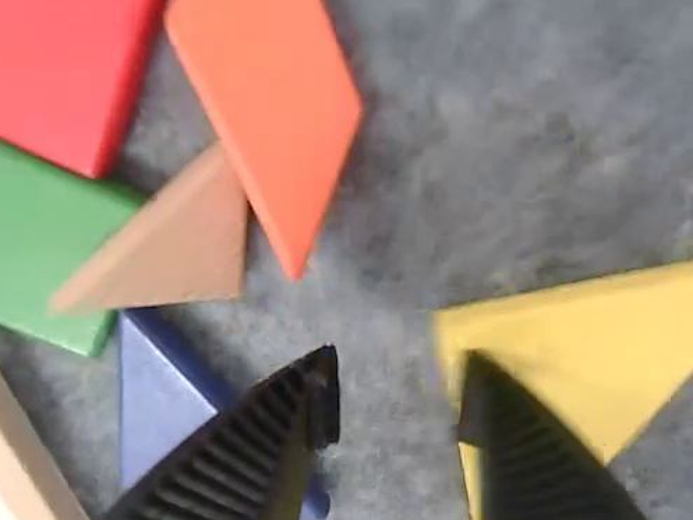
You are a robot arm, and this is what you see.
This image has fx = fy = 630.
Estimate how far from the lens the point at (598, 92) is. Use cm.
About 11.7 centimeters.
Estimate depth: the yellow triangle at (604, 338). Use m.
About 0.128 meters.
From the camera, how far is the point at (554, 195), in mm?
About 124 millimeters.
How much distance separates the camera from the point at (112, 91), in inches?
About 4.9 inches.
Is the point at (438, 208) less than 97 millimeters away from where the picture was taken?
No.
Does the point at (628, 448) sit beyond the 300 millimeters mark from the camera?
No.
